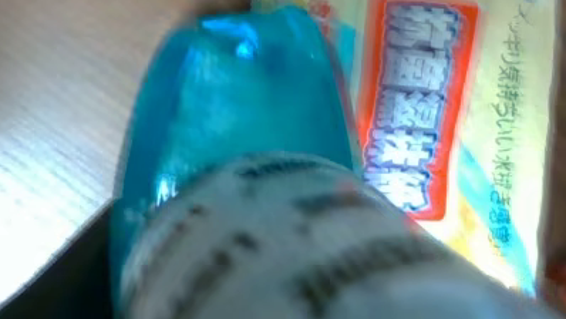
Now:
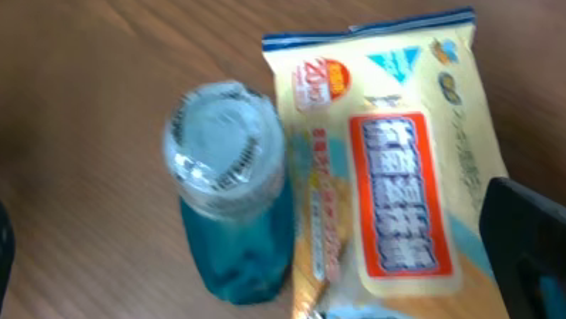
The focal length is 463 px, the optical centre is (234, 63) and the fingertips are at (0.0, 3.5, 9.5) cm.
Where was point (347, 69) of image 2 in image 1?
out of view
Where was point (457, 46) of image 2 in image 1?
out of view
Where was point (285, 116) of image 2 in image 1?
out of view
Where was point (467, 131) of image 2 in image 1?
[524, 40]
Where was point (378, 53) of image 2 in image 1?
out of view
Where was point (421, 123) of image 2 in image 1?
[471, 19]
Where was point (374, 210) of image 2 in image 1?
[372, 131]
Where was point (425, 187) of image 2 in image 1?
[446, 110]
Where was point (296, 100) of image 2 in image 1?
out of view
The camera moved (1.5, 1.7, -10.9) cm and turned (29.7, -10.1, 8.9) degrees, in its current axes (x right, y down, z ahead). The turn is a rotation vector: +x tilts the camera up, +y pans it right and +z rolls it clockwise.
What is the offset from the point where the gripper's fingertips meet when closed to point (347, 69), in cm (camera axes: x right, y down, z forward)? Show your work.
Same point in image 1: out of view, so can't triangulate
Estimated depth ~ 27.4 cm
Right of the camera = (x - centre x) * depth / focal length = (347 - 234) * 27.4 / 463 = 6.7 cm
Down from the camera = (y - centre y) * depth / focal length = (69 - 63) * 27.4 / 463 = 0.4 cm
From the fingertips = (right, down, depth) - fingertips = (6.7, 0.4, 27.4) - (0.0, 3.5, 9.5) = (6.7, -3.1, 17.9) cm
Between the fingers? no
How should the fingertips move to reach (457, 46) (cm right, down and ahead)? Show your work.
Same point in image 1: out of view, so can't triangulate
Estimated depth ~ 27.3 cm
Right of the camera = (x - centre x) * depth / focal length = (457 - 234) * 27.3 / 463 = 13.1 cm
Down from the camera = (y - centre y) * depth / focal length = (46 - 63) * 27.3 / 463 = -1.0 cm
From the fingertips = (right, down, depth) - fingertips = (13.1, -1.0, 27.3) - (0.0, 3.5, 9.5) = (13.1, -4.5, 17.8) cm
Between the fingers? no
